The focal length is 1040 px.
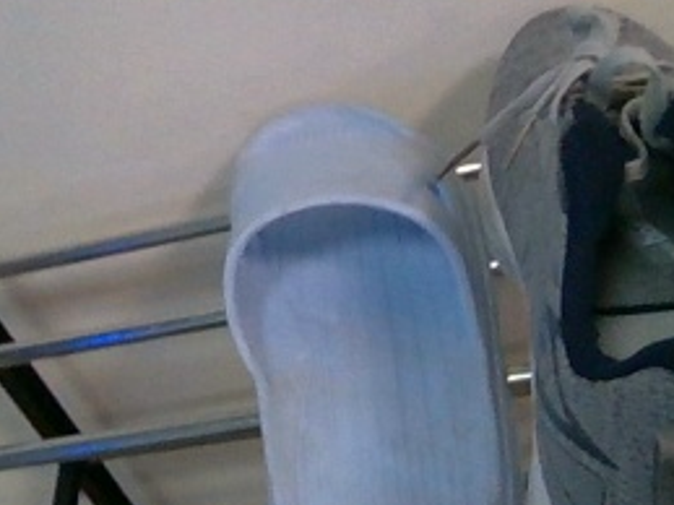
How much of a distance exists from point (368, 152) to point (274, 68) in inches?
3.38

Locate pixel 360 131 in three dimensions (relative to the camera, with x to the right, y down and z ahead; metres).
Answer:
(0.009, -0.050, 0.433)

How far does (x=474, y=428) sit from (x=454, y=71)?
191 millimetres

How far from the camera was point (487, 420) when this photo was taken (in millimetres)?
354

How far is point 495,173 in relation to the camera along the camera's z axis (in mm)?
372

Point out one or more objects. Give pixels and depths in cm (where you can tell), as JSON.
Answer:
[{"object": "shoe rack", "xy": [53, 449]}, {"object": "blue slipper", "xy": [376, 370], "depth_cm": 38.7}]

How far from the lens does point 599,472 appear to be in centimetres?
26.2

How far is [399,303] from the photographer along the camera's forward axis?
1.326ft

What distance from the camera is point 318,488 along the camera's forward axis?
355mm

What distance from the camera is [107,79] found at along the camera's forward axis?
18.51 inches

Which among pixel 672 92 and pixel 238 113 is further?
pixel 238 113

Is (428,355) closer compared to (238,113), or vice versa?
(428,355)

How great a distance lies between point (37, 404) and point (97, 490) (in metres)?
0.082

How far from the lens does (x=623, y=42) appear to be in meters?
0.338

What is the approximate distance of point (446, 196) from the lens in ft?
1.282

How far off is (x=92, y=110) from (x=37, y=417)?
0.197m

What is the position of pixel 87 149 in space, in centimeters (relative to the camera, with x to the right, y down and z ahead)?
(-12.2, -5.0, 49.5)

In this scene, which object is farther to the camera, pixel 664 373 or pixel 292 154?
pixel 292 154
